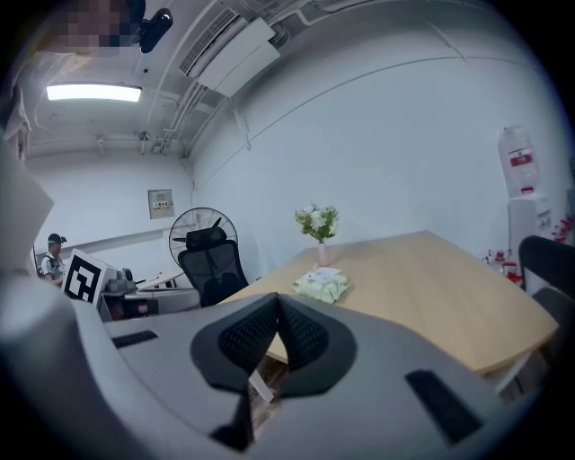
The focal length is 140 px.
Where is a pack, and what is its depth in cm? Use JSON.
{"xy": [321, 286], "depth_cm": 39.3}
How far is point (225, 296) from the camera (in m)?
0.970
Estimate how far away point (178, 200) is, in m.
2.241
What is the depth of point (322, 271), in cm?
47.9
